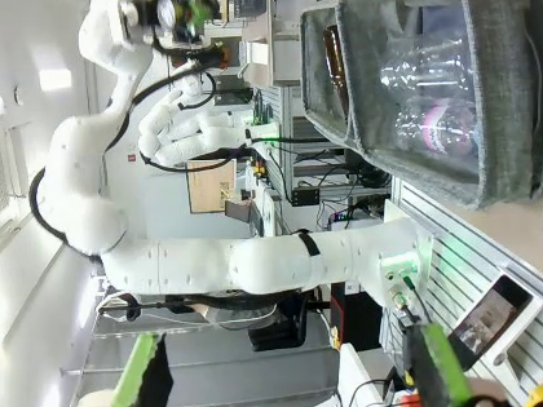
Estimate how far from the lens the surface at <73, 269> is. (Unit: metres) Reply in plain English.

Along the camera's viewing axis, the surface at <73, 269> is 4.31 m out.

Quick one: the surface at <495, 279> nearer the lens than the surface at <144, 195>?

Yes

Tell me if the surface at <472, 250> is nearer to the camera than 0.4 m.

No

What's the camera depth reading for the surface at <516, 357>? (Unit: metres) Reply in plain English.

Measured from the camera, the surface at <516, 357> is 0.61 m away.

Camera-to-surface at <45, 76> range? (Unit: metres) Reply in plain English.

The camera's distance to the surface at <45, 76> comes out to 3.80 m.

